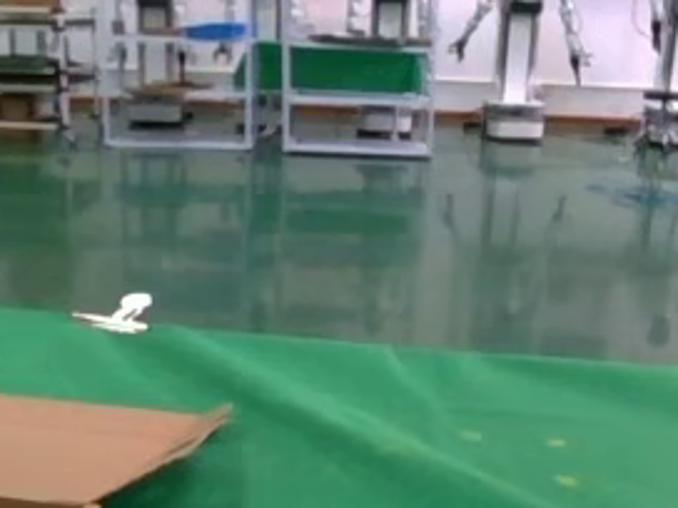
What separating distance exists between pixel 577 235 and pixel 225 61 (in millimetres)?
2669

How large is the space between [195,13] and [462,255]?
2750 mm

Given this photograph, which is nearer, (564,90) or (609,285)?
(609,285)

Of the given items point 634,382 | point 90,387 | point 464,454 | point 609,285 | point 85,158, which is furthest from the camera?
point 85,158

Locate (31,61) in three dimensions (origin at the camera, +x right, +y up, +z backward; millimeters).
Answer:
(-1826, 1136, -5902)

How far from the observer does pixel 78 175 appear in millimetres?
5175

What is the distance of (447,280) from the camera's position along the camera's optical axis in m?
3.80

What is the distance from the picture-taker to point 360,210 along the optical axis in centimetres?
453.8

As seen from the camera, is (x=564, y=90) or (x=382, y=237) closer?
(x=382, y=237)

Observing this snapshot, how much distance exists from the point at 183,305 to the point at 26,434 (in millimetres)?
2844

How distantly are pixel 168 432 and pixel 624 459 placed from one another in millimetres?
314

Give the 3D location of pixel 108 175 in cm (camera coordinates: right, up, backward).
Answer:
(-121.3, 40.6, -519.4)

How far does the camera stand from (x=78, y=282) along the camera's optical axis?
358.6cm

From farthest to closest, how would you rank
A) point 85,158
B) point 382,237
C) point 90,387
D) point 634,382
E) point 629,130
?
point 629,130, point 85,158, point 382,237, point 634,382, point 90,387

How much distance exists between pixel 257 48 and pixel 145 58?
78.9 centimetres

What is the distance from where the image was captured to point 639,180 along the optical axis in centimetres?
524.3

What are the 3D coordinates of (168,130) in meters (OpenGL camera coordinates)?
(-1.035, 0.736, -6.013)

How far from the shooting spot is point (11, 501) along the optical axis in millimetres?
474

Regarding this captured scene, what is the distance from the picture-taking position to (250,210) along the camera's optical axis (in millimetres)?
4600

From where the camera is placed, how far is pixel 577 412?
2.448 feet

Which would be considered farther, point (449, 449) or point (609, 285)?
point (609, 285)

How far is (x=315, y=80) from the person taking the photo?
18.639 ft

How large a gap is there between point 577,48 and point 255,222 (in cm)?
260.2
